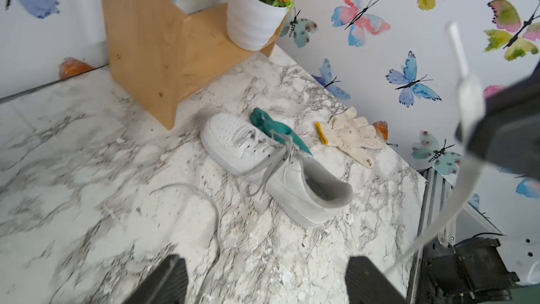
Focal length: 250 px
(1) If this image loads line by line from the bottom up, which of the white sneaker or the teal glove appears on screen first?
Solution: the white sneaker
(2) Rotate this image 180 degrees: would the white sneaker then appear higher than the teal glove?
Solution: yes
